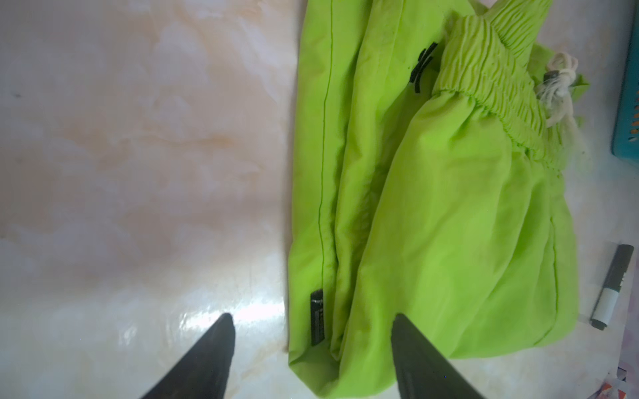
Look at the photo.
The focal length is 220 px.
Operator: Aligning with the small black logo at pixel (x=422, y=66). Lateral correction? Vertical correction in centimeters?
Robot: Right: 7.8 cm, then up: 9.5 cm
Operator: If we only count the gripper's forward direction, how far is the small black logo at pixel (x=422, y=66) from the fingertips in centimeters?
Robot: 11.2 cm
